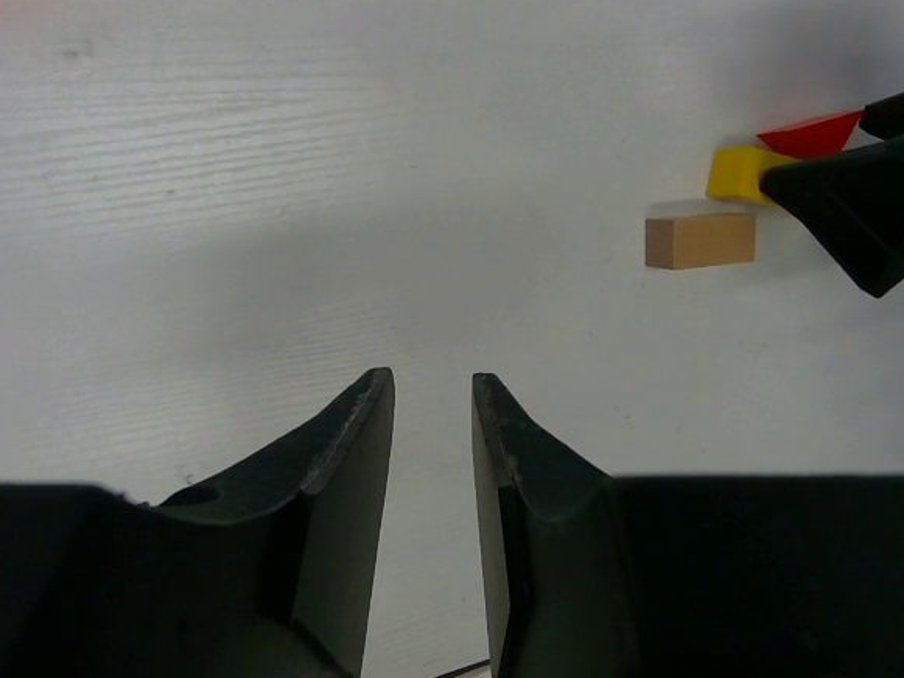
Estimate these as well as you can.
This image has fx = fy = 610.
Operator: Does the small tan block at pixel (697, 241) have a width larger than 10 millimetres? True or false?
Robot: true
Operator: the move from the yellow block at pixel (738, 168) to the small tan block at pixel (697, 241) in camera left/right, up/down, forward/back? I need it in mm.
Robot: 24 left, 38 down, 8 back
